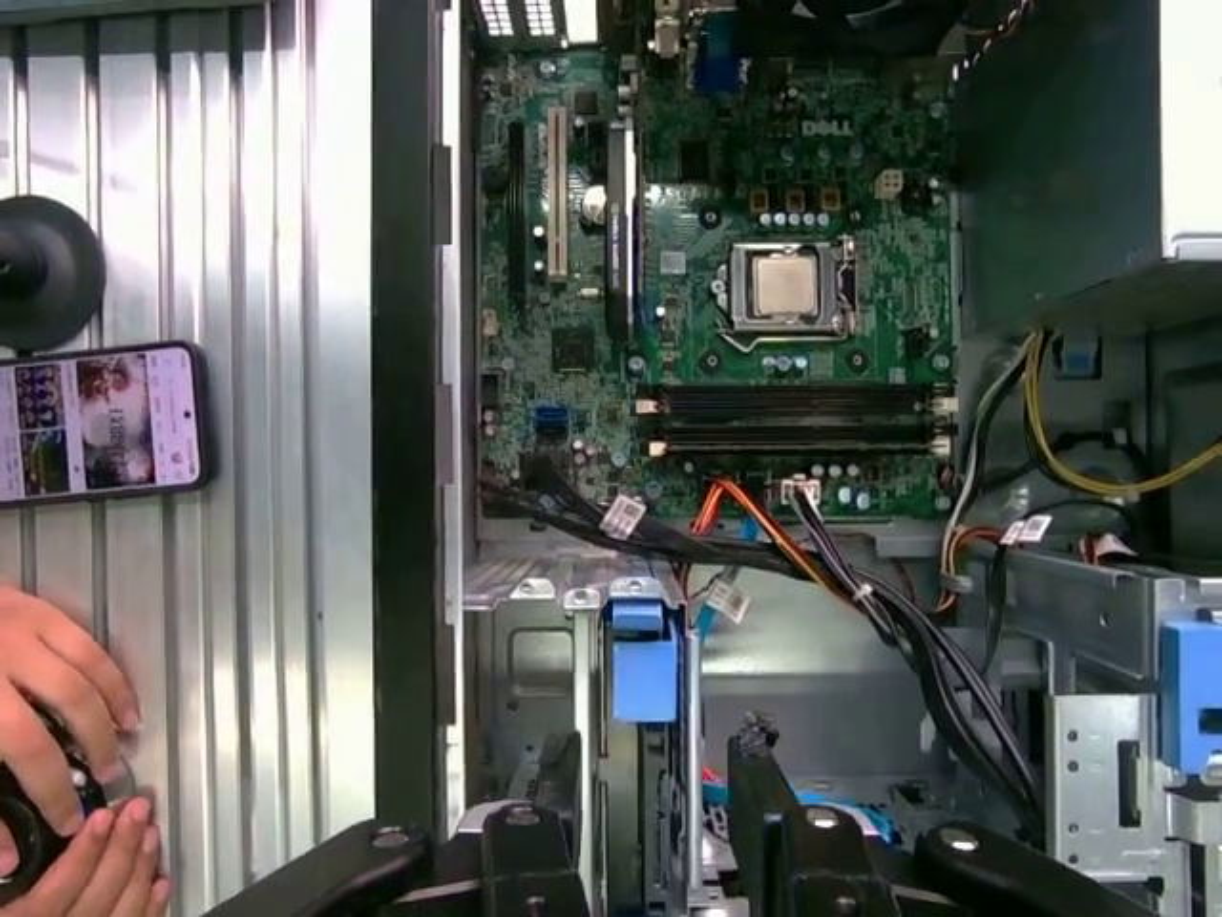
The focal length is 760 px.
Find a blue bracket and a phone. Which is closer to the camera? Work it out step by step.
Blue bracket: pixel (642, 631), depth: about 25.1 cm
Phone: pixel (100, 425), depth: about 39.6 cm
Depths: 25.1 < 39.6
Closer: blue bracket
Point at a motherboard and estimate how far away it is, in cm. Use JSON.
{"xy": [718, 230], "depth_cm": 38.8}
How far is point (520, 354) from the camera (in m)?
0.388
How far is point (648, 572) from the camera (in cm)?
30.9
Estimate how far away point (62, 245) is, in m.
0.402
